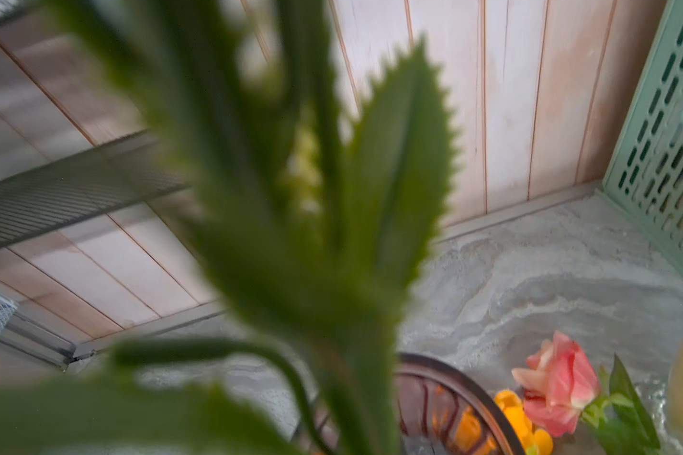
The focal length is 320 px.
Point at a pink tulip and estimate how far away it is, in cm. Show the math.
Position in the image: (560, 383)
Endpoints: (527, 415), (588, 360)
Size in pixels = √((588 − 527)² + (415 − 360)²) = 82 px
Actual size ≈ 6.8 cm
Distance from the camera = focal length × actual size ÷ size in pixels = 320 × 6.8 ÷ 82 = 26.5 cm
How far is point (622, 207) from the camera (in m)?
0.401
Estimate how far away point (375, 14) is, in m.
0.298
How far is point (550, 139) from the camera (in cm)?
42.4
